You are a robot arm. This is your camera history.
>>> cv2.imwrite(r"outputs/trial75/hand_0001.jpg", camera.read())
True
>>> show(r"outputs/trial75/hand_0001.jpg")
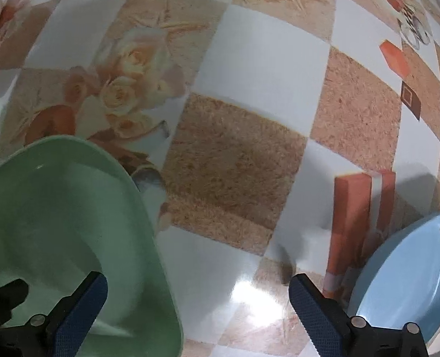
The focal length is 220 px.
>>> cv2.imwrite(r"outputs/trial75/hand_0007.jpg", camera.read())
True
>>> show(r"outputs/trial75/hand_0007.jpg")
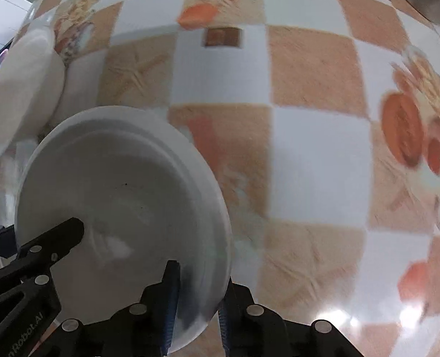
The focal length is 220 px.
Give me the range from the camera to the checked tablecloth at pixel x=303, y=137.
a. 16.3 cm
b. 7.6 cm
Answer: a
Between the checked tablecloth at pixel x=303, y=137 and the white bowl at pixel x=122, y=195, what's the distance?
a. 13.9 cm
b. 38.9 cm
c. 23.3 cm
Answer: a
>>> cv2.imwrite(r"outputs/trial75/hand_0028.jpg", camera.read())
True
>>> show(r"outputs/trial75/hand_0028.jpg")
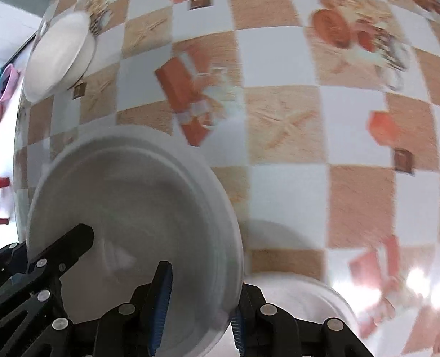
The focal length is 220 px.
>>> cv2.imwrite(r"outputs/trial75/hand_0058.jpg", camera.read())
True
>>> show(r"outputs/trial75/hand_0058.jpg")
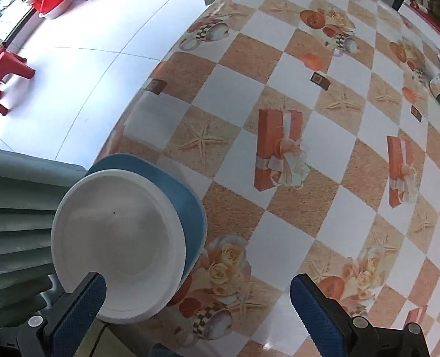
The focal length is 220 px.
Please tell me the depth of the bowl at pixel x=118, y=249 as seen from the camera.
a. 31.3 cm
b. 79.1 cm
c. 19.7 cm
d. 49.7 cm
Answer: c
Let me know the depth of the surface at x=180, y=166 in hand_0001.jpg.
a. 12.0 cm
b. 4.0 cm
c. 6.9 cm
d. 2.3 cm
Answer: a
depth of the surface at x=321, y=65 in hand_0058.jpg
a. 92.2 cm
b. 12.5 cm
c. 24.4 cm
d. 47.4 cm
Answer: c
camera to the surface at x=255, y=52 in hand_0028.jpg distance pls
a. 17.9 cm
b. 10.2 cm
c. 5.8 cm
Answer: a
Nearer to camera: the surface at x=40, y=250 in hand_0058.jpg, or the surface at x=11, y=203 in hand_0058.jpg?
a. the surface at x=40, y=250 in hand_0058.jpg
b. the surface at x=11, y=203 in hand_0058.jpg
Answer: b
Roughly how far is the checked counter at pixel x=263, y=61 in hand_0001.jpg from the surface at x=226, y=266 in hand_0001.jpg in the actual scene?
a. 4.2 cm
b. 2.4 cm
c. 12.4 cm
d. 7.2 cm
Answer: c
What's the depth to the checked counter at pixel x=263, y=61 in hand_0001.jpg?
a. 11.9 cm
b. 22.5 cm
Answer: a
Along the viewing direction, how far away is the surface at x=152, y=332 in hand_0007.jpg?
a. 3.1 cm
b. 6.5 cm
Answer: b
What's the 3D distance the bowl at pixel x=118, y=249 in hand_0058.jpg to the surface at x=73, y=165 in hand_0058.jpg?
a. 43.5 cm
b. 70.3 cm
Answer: b
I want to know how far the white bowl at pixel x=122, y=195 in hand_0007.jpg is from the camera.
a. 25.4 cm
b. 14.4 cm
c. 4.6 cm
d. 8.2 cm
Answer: b
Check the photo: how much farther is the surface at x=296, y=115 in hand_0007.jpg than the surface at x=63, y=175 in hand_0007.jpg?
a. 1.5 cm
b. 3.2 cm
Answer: b
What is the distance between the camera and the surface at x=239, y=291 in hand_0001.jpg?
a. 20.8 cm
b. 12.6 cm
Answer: b
